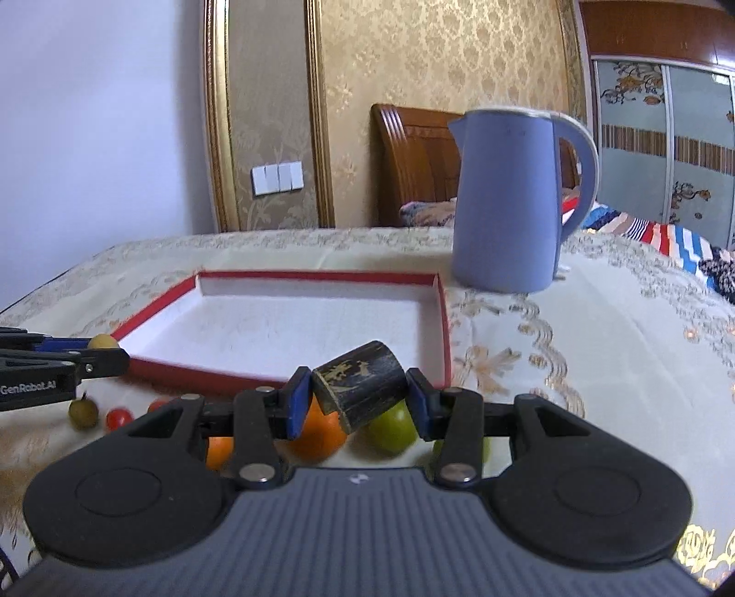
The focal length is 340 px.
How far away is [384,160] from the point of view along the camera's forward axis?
1302 millimetres

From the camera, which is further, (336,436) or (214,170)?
(214,170)

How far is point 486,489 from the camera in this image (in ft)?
0.172

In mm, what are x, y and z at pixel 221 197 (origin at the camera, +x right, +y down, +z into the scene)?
(-422, -288, 969)

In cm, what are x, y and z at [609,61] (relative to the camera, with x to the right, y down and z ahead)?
(247.8, -226.1, 208.4)

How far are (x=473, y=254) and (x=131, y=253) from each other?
29.64 inches

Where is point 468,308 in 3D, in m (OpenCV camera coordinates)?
(0.123, 0.020, 0.369)

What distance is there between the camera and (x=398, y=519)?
0.150 ft

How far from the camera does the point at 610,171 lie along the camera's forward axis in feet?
8.553

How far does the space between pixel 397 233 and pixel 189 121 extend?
2.620 feet

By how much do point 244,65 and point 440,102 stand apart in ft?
3.006

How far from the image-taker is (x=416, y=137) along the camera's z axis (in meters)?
1.276

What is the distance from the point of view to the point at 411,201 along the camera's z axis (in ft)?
4.123

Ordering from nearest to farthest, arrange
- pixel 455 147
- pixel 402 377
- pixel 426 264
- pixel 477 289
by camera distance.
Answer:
pixel 402 377 < pixel 477 289 < pixel 426 264 < pixel 455 147

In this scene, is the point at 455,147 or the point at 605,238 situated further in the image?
the point at 455,147

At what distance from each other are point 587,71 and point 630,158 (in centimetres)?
93.2

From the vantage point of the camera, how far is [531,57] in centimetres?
166.0

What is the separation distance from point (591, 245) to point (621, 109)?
3157mm

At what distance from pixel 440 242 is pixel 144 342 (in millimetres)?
501

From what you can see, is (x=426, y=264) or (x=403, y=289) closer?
(x=403, y=289)

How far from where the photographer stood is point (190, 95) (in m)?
0.884

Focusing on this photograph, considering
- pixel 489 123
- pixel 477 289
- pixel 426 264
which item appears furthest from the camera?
pixel 426 264

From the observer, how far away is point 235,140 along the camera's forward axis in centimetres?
94.7
